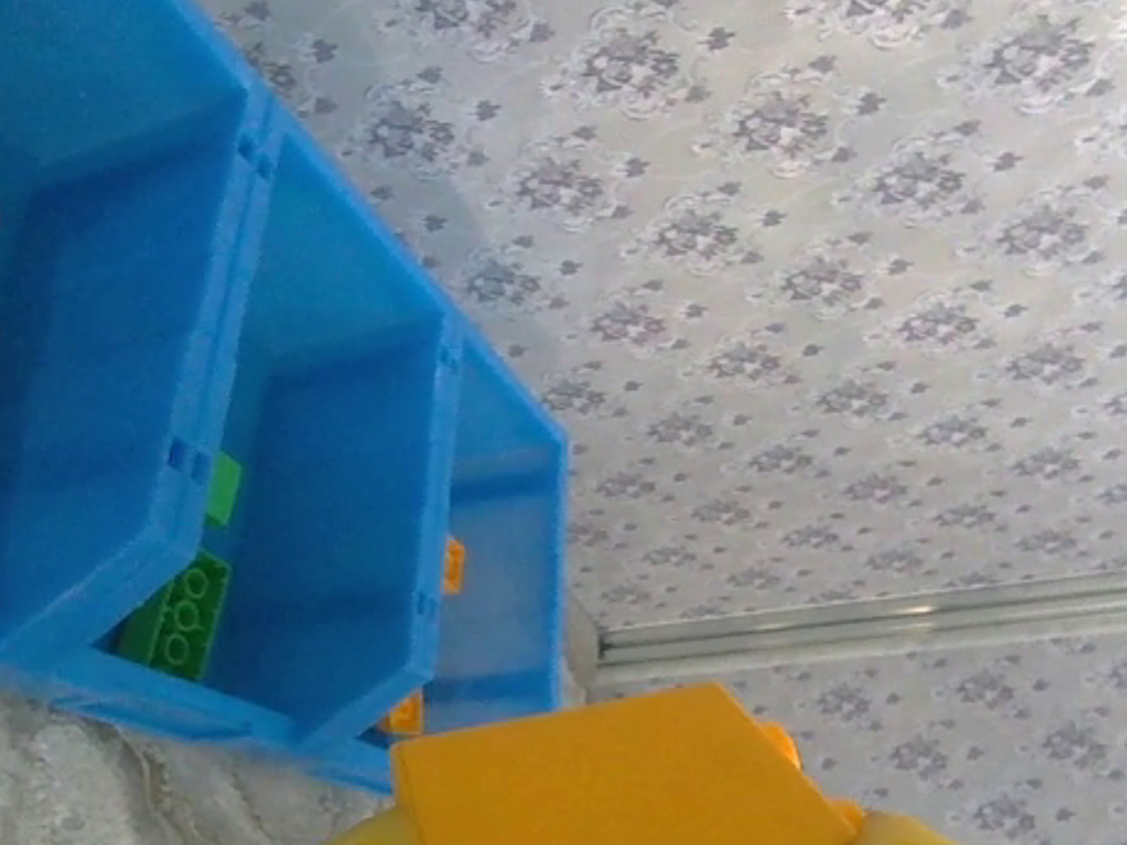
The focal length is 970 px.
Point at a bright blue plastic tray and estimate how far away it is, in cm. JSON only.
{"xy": [190, 286], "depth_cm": 33.7}
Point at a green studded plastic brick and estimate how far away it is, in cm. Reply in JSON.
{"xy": [168, 632], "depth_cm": 41.6}
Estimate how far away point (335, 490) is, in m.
0.475
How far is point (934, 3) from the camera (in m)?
0.457
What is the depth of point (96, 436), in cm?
31.8
